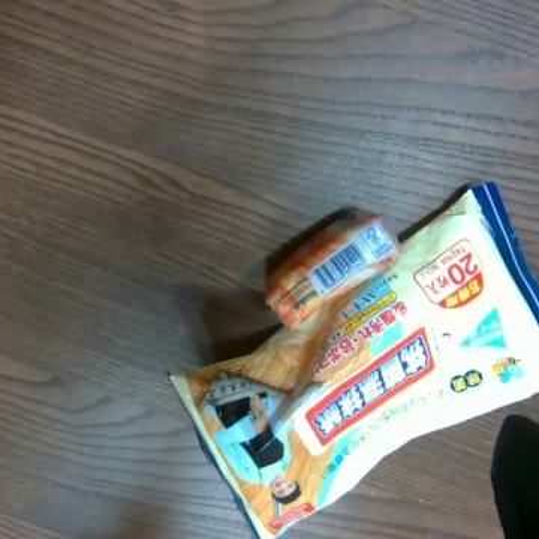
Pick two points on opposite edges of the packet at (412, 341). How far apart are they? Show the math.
Physical size ~ 22.0 cm
Opposite edges: (203, 450), (533, 280)
Size in pixels = sqrt((533 - 203)**2 + (450 - 280)**2) = 371 px
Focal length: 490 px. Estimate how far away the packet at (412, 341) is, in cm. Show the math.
Distance = focal length * physical size / size in pixels = 490 * 22.0 / 371 = 29.1 cm
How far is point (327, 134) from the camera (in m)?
0.292
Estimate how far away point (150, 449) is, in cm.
33.9
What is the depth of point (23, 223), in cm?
31.5
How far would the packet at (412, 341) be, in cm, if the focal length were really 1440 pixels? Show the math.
Distance = focal length * physical size / size in pixels = 1440 * 22.0 / 371 = 85.4 cm
